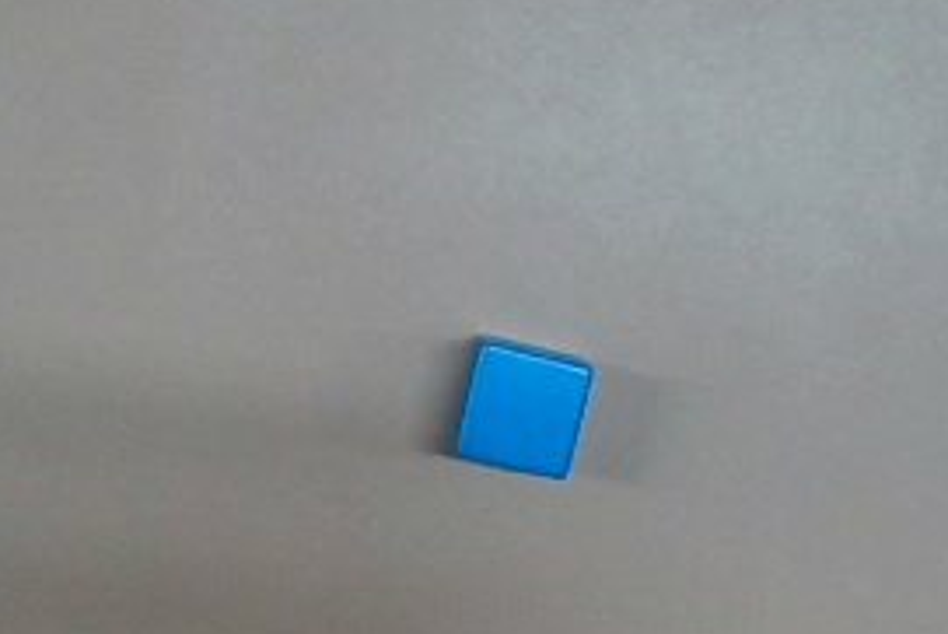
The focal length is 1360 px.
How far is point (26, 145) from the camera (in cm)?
60.1
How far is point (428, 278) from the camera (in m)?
0.61
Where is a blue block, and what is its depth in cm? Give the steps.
Location: (526, 394)
Edge pixels: (466, 395), (582, 424)
Span in the image = √((582 − 466)² + (424 − 395)²) = 120 px
Physical span ≈ 5.0 cm
Distance = focal length × physical span / span in the image = 1360 × 5.0 / 120 = 56.7 cm
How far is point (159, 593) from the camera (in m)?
0.64
